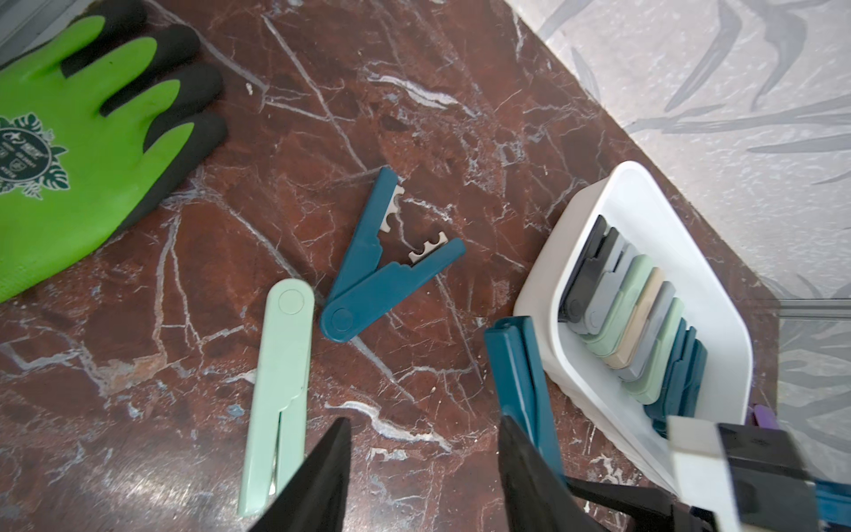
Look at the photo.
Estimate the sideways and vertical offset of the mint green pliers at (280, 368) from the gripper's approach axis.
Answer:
left by 97 mm, then down by 62 mm
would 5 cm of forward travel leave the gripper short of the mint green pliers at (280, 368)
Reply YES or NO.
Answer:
YES
